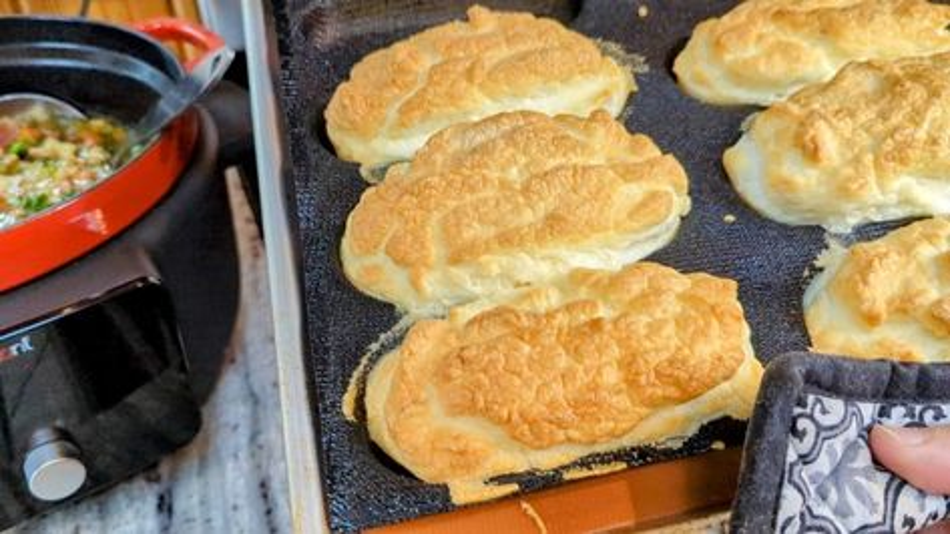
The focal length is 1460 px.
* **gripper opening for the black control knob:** 2.9 centimetres.
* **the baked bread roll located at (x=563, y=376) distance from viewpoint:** 63.5 centimetres.
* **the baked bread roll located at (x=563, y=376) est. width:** 7.6 centimetres.
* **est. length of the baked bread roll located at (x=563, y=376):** 17.0 centimetres.
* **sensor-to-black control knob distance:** 74.1 centimetres.
